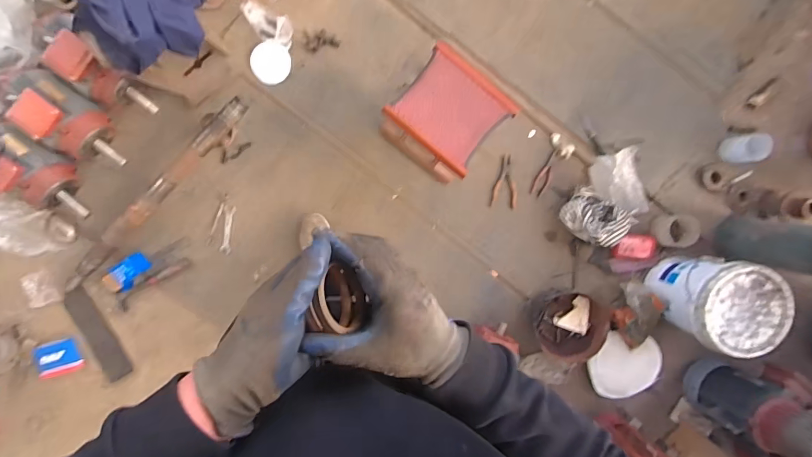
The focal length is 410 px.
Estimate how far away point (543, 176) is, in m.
1.484
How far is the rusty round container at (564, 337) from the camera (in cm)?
151.2
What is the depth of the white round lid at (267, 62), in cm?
138.3
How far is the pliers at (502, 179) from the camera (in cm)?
147.6
